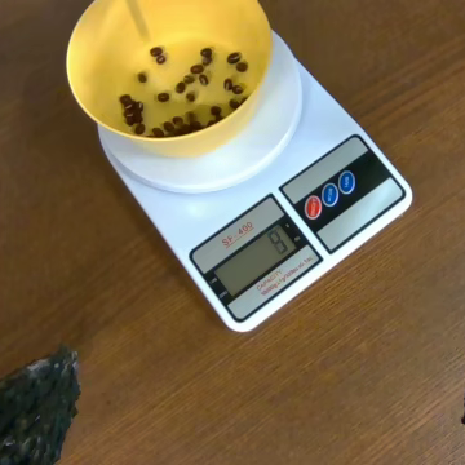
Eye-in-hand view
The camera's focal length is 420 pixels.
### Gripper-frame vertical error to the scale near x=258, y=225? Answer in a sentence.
In gripper coordinates, the vertical correction needed to align with the scale near x=258, y=225 is 4.4cm down.

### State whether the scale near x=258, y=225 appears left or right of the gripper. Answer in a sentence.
Measured against the claw, the scale lies left.

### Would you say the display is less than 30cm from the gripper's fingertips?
yes

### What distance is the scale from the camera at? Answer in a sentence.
Along the camera's viewing axis, the scale is 27.4cm out.

